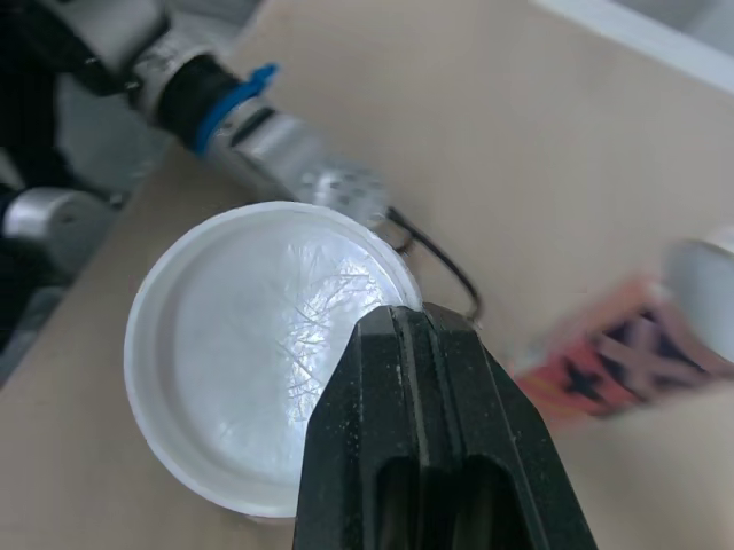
1. In this picture, how far from the camera is pixel (284, 469)? (Unit: centimetres)
Around 9.9 centimetres
2. Any idea how far pixel (295, 415) is from pixel (284, 469)? (Unit: centimetres)
Around 1.2 centimetres
3. Which is the closer of the two, pixel (219, 163) or pixel (418, 305)?
Pixel (418, 305)
4. Identify whichever of pixel (143, 37) and pixel (239, 480) lies farther from the camera.
Pixel (143, 37)
5. What is the depth value of pixel (295, 415)? (Unit: centimetres)
Around 10.4 centimetres
6. Depth of pixel (288, 279) from the viewer? (Unit: centimetres)
Around 10.9 centimetres
7. From pixel (239, 480), how far is pixel (219, 163)? (Unit: centimetres)
Around 22.6 centimetres
